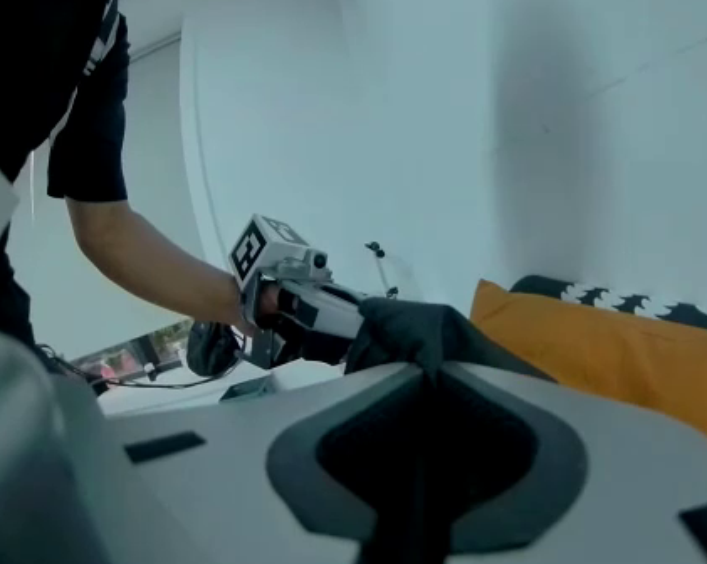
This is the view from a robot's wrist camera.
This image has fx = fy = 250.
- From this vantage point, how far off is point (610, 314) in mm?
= 202
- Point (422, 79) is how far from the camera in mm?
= 604
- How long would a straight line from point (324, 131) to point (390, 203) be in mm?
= 522
